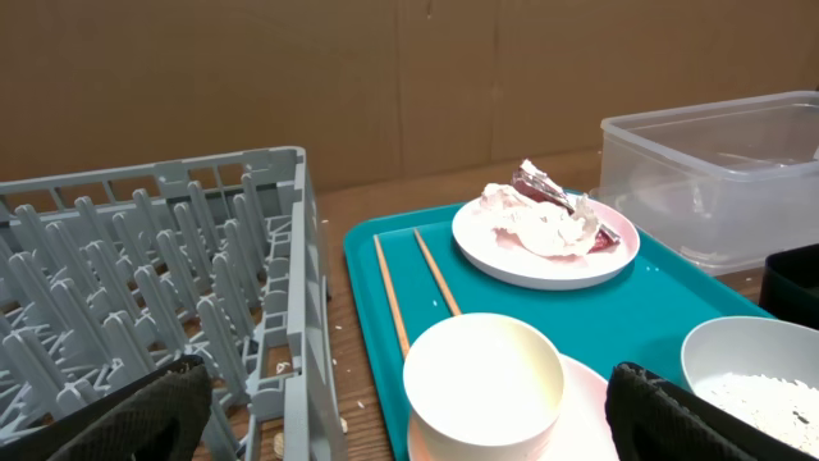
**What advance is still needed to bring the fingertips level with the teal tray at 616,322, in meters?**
Something like 0.201 meters.

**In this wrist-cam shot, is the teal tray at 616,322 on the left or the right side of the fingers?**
For the teal tray at 616,322, it's right.

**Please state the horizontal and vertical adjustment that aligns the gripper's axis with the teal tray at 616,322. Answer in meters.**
It's 0.169 meters to the right and 0.143 meters down.

